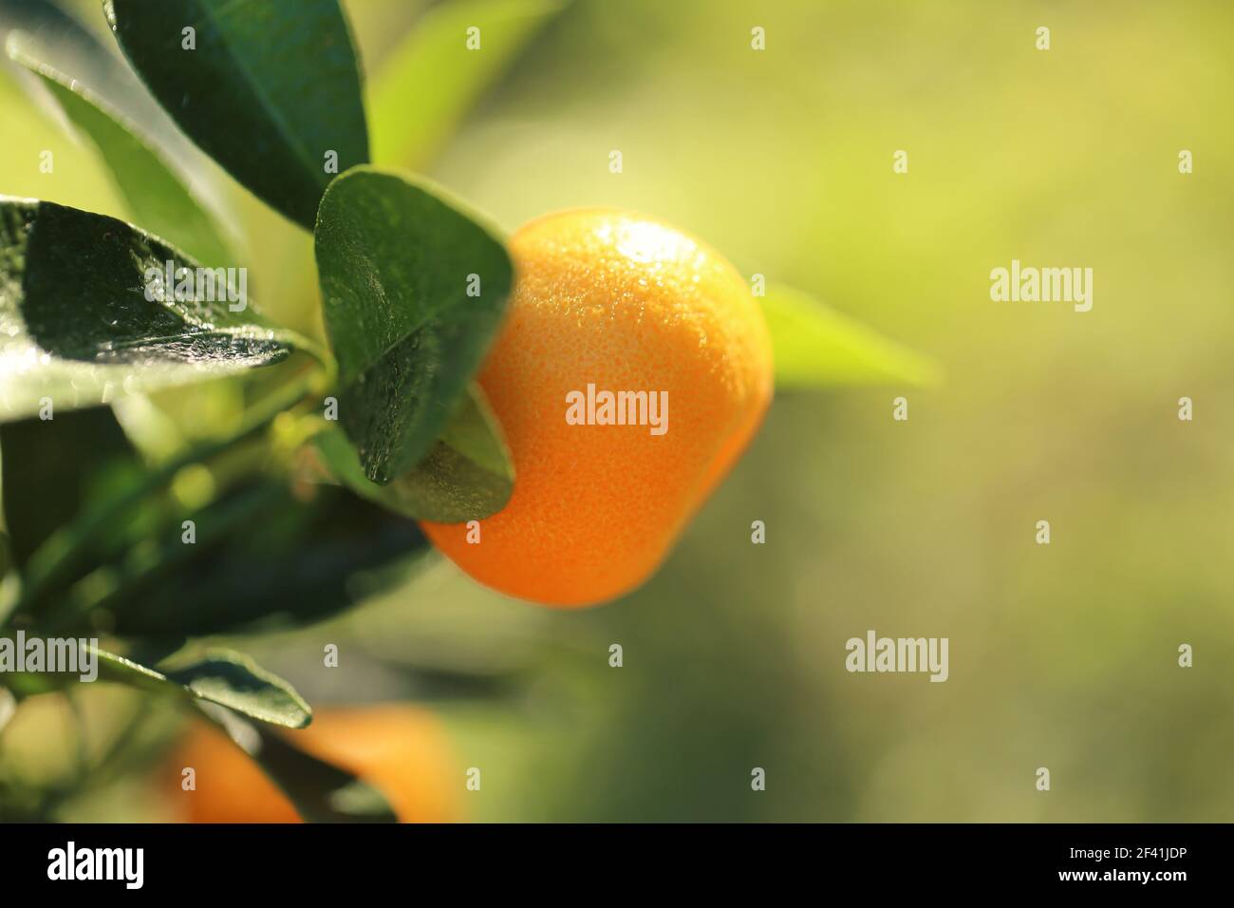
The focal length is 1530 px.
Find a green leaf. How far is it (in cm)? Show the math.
Pixel: (403, 311)
Opposite edges: (403, 177), (403, 471)
Span in the image = 471 - 177 = 294 px
Actual span ≈ 3.0 cm
Depth = focal length * actual span / span in the image = 1530 * 3.0 / 294 = 15.6 cm
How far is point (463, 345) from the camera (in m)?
0.15
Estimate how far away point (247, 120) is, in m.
0.18
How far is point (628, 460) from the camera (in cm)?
18.2
